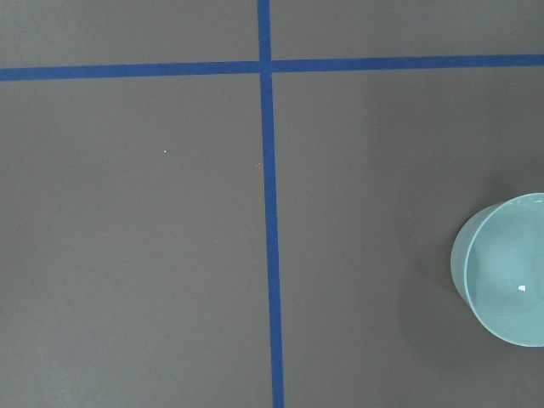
[request] The spot at (95, 23) — depth?
[reply] 12.6 inches
[request] what is distance of the spot at (217, 171) to the camera
[reply] 13.1 inches
[request] From this vantage point, how far off is the spot at (5, 65)?
[reply] 12.6 inches
[request] What's the distance to the spot at (84, 219) from the camera position?
[reply] 13.0 inches
[request] How far off is the spot at (343, 393) from whoever took this picture?
[reply] 13.8 inches
